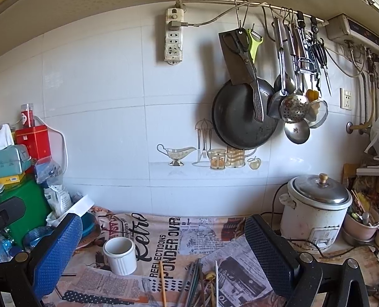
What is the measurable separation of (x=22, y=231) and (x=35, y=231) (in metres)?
0.06

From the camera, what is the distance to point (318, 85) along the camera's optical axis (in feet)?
1.67

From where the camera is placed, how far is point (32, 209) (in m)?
0.50

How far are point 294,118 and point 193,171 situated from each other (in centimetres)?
39.8

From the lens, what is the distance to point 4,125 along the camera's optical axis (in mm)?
463

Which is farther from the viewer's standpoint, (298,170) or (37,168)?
(298,170)

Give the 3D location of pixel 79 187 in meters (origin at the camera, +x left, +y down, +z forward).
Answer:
(0.454, 0.141, 0.704)

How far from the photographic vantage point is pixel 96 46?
1.870 feet

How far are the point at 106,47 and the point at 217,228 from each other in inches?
31.47

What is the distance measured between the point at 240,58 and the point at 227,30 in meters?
0.15

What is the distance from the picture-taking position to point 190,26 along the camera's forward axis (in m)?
0.56

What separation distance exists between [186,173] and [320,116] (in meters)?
0.54

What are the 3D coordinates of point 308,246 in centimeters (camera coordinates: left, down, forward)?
(-40.4, 29.1, 49.3)

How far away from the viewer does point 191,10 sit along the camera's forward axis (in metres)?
0.54

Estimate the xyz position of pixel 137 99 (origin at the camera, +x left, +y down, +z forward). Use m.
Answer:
(0.172, -0.186, 0.624)

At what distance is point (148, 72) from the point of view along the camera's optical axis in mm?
602

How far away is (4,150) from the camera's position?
455 millimetres

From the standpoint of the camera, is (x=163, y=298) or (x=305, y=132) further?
(x=305, y=132)

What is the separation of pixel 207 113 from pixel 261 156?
25.1cm

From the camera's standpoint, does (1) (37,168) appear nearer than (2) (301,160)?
Yes

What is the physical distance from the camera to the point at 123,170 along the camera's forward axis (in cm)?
68.6
